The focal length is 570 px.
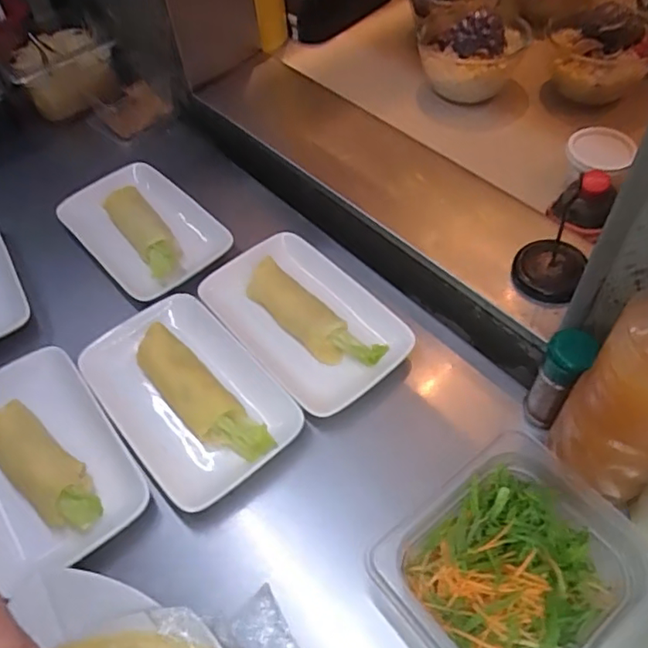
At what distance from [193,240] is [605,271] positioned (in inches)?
18.82

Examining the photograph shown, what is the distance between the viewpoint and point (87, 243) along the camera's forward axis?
2.226 feet

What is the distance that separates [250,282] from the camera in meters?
0.637

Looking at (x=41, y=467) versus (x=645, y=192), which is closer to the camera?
(x=645, y=192)

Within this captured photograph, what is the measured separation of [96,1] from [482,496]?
2.919 ft

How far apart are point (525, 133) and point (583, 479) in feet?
1.511

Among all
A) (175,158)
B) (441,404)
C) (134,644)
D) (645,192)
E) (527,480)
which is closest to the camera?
(645,192)

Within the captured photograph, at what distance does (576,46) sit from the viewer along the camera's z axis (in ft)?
2.323

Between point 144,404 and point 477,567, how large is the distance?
33.4cm

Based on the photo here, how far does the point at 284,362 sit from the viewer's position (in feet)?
1.896

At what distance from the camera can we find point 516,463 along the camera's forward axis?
46.5cm

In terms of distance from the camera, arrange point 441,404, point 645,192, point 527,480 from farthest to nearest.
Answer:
point 441,404 > point 527,480 > point 645,192

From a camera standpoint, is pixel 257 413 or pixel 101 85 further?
pixel 101 85

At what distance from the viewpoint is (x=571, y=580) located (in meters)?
0.437

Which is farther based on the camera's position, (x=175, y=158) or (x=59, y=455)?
(x=175, y=158)

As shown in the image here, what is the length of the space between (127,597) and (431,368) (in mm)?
342

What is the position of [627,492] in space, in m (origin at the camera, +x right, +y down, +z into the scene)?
(0.242, 0.134, 0.458)

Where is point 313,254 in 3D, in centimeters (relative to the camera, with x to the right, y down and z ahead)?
(-1.2, -7.8, 64.5)

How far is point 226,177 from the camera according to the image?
0.817m

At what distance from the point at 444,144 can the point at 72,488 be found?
60.3 centimetres

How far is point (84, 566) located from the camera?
0.460 meters

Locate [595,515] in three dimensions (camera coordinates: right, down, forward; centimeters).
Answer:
(21.0, 14.8, 44.4)

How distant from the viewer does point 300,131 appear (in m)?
0.757
